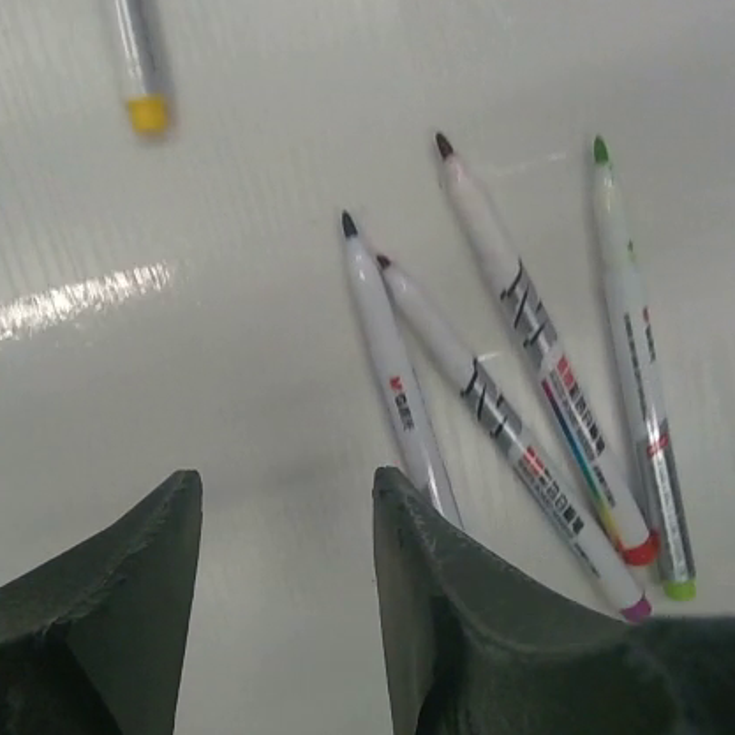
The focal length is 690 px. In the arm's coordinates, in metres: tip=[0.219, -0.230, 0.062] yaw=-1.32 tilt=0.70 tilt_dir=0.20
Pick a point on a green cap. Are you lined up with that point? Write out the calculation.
Green cap: pixel (681, 591)
Going straight down, the gripper lands at: (286, 434)
Offset right in the picture ≈ 0.114 m
Offset up in the picture ≈ -0.047 m
Picture right, in the arm's axes = (cos(yaw), sin(yaw)) = (cos(-1.32), sin(-1.32)) = (0.248, -0.969)
Picture up, in the arm's axes = (-sin(yaw), cos(yaw)) = (0.969, 0.248)
Move = offset right * picture right + offset up * picture up = 0.114 * (0.248, -0.969) + (-0.047) * (0.969, 0.248) = (-0.017, -0.122) m
New position = tip + move = (0.219, -0.230) + (-0.017, -0.122) = (0.202, -0.352) m
Distance to move = sqrt((-0.017)^2 + (-0.122)^2) = 0.123 m
Lined up (within 0.02 m)? 0.123 >= 0.02, so no
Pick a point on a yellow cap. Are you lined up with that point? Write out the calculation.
Yellow cap: pixel (145, 110)
Going straight down, the gripper lands at: (286, 434)
Offset right in the picture ≈ -0.034 m
Offset up in the picture ≈ 0.085 m
Picture right, in the arm's axes = (cos(yaw), sin(yaw)) = (cos(-1.32), sin(-1.32)) = (0.248, -0.969)
Picture up, in the arm's axes = (-sin(yaw), cos(yaw)) = (0.969, 0.248)
Move = offset right * picture right + offset up * picture up = -0.034 * (0.248, -0.969) + 0.085 * (0.969, 0.248) = (0.074, 0.054) m
New position = tip + move = (0.219, -0.230) + (0.074, 0.054) = (0.293, -0.176) m
Distance to move = sqrt(0.074^2 + 0.054^2) = 0.092 m
Lined up (within 0.02 m)? 0.092 >= 0.02, so no
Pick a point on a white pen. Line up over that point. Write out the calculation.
White pen: pixel (388, 351)
Going straight down, the gripper lands at: (286, 434)
Offset right in the picture ≈ 0.028 m
Offset up in the picture ≈ 0.024 m
Picture right, in the arm's axes = (cos(yaw), sin(yaw)) = (cos(-1.32), sin(-1.32)) = (0.248, -0.969)
Picture up, in the arm's axes = (-sin(yaw), cos(yaw)) = (0.969, 0.248)
Move = offset right * picture right + offset up * picture up = 0.028 * (0.248, -0.969) + 0.024 * (0.969, 0.248) = (0.030, -0.021) m
New position = tip + move = (0.219, -0.230) + (0.030, -0.021) = (0.249, -0.251) m
Distance to move = sqrt(0.030^2 + (-0.021)^2) = 0.037 m
Lined up to begin with (within 0.02 m)? 0.037 >= 0.02, so no
